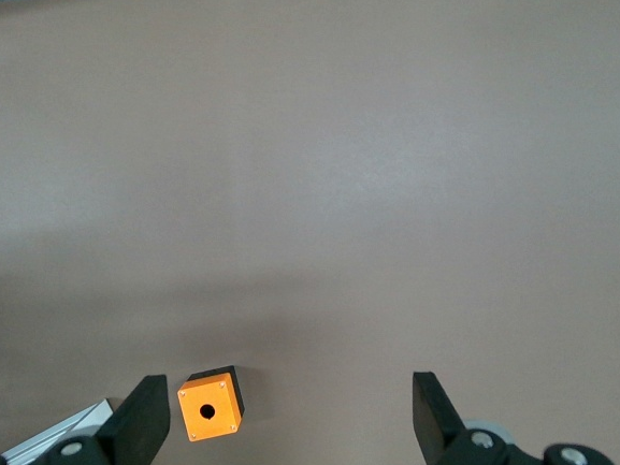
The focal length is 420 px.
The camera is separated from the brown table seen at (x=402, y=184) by 0.633 m.
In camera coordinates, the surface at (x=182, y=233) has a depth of 0.646 m.
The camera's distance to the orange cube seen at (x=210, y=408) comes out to 0.607 m.
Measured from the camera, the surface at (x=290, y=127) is 0.633 m away.
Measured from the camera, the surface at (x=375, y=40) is 0.623 m away.
